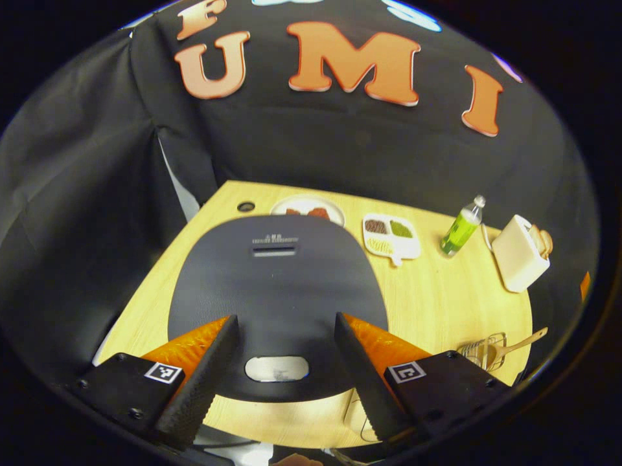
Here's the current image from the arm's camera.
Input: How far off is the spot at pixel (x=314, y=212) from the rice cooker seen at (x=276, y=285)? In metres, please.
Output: 0.441 metres.
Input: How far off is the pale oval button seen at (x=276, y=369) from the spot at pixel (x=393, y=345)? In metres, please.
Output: 0.097 metres.
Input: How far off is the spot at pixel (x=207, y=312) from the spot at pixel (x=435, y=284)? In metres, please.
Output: 0.480 metres.
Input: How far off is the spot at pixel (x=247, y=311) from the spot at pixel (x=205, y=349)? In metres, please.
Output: 0.081 metres.
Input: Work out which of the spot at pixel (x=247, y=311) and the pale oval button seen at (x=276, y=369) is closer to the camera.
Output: The pale oval button seen at (x=276, y=369).
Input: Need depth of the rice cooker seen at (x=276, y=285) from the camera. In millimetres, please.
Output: 197 millimetres.
